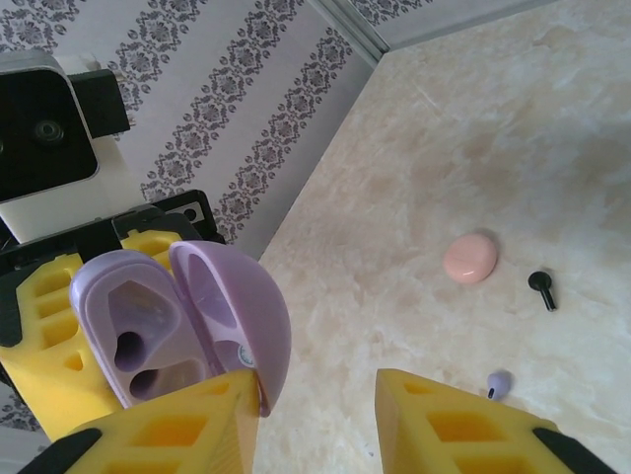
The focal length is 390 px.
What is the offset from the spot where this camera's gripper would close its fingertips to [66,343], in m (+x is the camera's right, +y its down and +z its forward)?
(-0.068, -0.008, 0.010)

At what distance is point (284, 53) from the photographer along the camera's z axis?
0.73 metres

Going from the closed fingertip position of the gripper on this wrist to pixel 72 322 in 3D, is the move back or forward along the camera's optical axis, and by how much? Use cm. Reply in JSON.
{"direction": "forward", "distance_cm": 1.8}

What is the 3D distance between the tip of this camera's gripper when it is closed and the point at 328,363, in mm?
373

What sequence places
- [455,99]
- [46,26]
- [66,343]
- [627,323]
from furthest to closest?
1. [46,26]
2. [455,99]
3. [627,323]
4. [66,343]

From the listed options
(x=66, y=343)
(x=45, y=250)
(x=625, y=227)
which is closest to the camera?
(x=66, y=343)

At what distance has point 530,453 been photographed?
0.188 feet

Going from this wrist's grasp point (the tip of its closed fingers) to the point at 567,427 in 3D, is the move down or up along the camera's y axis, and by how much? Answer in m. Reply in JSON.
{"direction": "down", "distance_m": 0.086}

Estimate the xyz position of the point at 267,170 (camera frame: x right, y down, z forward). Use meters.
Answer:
(-0.095, -0.140, 0.770)

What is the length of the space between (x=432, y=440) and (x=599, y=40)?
465 millimetres

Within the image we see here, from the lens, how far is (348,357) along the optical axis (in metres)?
0.43

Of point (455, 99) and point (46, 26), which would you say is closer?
point (455, 99)

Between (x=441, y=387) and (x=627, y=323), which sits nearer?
(x=441, y=387)

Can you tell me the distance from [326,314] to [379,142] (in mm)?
281

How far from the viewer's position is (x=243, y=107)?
722 millimetres

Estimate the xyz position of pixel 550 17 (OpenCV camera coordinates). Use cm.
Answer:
(27.1, -25.8, 44.3)

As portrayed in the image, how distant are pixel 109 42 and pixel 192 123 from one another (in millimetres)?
170

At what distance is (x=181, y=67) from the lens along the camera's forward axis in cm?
66.0

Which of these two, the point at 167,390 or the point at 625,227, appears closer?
the point at 167,390

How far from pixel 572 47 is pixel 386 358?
1.223 ft

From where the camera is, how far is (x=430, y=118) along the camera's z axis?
1.733 feet

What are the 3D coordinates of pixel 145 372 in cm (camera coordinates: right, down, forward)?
(-4.2, 3.2, 9.4)

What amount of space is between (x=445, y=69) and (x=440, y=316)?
379 mm

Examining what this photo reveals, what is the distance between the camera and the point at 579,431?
0.24m

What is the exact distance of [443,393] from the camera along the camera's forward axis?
7.6 centimetres

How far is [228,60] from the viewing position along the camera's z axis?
69.0 cm

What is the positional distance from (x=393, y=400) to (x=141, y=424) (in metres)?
0.05
